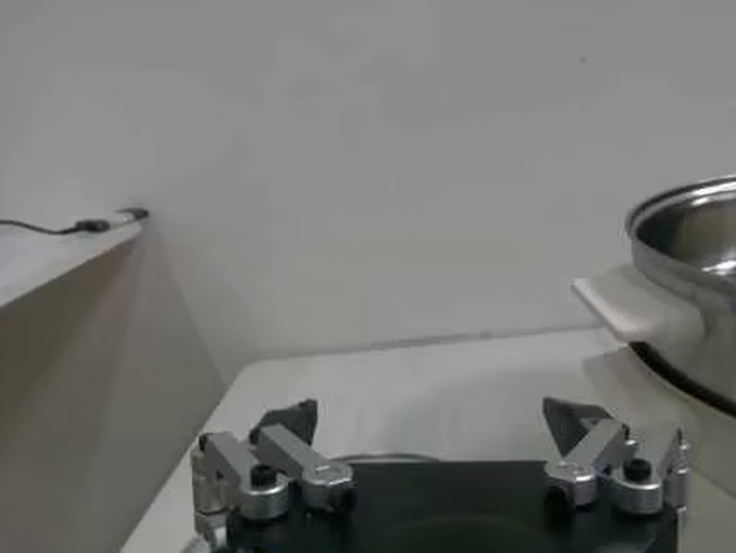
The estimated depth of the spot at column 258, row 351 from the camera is 30.6 in.
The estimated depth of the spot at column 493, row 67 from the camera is 24.6 in.
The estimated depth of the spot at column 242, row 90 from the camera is 26.6 in.
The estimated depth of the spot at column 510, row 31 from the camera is 24.0 in.
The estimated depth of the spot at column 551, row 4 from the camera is 23.4 in.
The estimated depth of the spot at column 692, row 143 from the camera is 24.4 in.
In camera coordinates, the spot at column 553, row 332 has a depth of 27.8 in.
